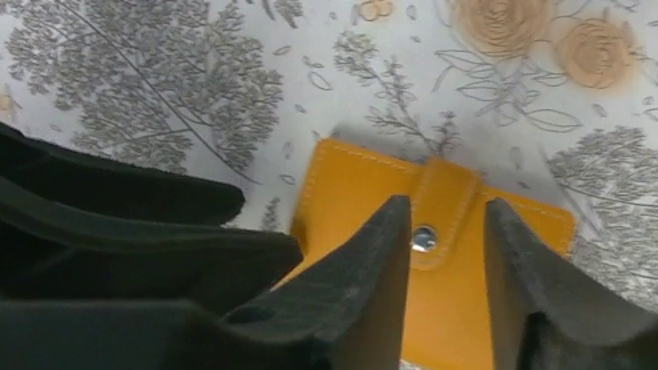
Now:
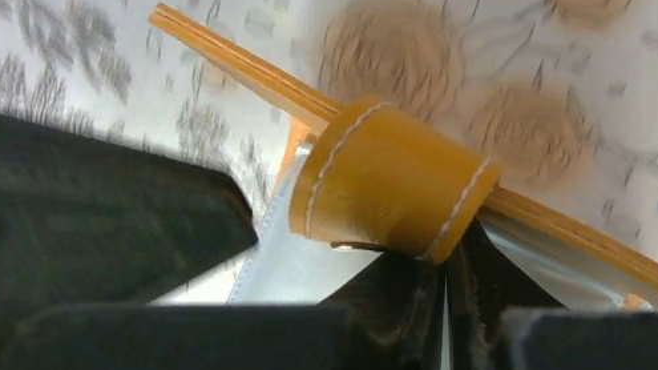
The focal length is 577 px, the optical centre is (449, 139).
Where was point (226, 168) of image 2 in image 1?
[371, 79]
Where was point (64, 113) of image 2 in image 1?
[238, 39]
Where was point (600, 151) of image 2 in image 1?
[643, 63]
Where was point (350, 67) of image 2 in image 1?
[475, 7]
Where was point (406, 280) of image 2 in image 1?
on the gripper
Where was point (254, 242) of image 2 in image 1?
moved
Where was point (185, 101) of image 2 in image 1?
[343, 31]
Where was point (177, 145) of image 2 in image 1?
[332, 62]
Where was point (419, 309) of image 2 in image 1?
on the gripper
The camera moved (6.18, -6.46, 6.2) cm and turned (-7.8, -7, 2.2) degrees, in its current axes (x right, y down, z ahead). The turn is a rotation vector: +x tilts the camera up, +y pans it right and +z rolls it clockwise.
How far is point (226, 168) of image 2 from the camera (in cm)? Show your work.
In image 1: (371, 79)
Lens distortion: small
With the camera's turn undone = (371, 79) rotated by (7.8, 7, -2.2) degrees = (437, 1)
Shift in x = 437 - 226 = 211 px
Pixels from centre = 437 - 449 = -12 px
Depth = (focal length * move right - pixels from centre * move ahead) / shift = (577 * 6.18 - (-12) * 6.2) / 211 = (3565.86 - (-74.4)) / 211 = 3640.26 / 211 = 17.3 cm
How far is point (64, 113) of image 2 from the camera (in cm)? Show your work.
In image 1: (238, 39)
Lens distortion: small
With the camera's turn undone = (238, 39) rotated by (7.8, 7, -2.2) degrees = (304, -32)
Shift in x = 304 - 64 = 240 px
Pixels from centre = 304 - 449 = -145 px
Depth = (focal length * move right - pixels from centre * move ahead) / shift = (577 * 6.18 - (-145) * 6.2) / 240 = (3565.86 - (-899)) / 240 = 4464.86 / 240 = 18.6 cm
